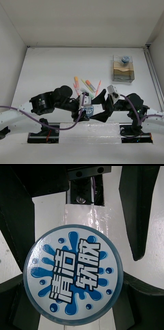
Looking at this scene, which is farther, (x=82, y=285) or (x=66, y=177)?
(x=66, y=177)

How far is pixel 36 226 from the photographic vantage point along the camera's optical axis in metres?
0.402

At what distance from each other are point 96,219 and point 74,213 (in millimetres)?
71

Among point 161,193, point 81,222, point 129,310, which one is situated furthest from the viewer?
point 161,193

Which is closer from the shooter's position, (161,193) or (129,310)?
(129,310)

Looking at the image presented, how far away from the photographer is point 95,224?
430 millimetres

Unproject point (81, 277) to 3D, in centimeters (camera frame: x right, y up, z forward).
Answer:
(-0.1, -1.9, 8.4)

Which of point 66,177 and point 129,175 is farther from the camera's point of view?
point 66,177

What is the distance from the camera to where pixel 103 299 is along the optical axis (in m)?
0.081

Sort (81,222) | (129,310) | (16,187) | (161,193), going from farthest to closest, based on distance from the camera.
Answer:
1. (161,193)
2. (81,222)
3. (16,187)
4. (129,310)

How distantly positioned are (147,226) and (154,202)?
481mm

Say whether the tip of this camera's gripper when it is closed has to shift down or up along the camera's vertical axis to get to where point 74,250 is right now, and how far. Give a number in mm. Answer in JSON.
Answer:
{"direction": "up", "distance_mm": 17}

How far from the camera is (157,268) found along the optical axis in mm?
426

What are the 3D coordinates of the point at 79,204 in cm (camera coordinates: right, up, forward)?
(-0.8, 14.0, 43.5)

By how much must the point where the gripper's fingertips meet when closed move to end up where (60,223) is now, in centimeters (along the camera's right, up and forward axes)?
(-6.1, 9.5, 26.6)

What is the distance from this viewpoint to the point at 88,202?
441mm

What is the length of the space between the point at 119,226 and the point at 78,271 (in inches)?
15.29

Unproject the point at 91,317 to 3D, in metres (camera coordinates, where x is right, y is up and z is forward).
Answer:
(0.006, -0.042, 0.080)

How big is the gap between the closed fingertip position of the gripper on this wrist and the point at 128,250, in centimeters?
31.7

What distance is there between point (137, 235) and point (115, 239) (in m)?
0.347

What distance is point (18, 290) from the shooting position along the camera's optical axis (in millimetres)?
78

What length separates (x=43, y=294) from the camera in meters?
0.082

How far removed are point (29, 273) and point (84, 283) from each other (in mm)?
36

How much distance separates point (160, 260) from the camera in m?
0.434

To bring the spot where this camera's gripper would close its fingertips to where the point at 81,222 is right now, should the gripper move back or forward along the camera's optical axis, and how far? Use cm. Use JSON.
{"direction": "forward", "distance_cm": 27.5}

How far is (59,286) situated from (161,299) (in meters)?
0.057

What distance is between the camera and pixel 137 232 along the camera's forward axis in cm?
8.9
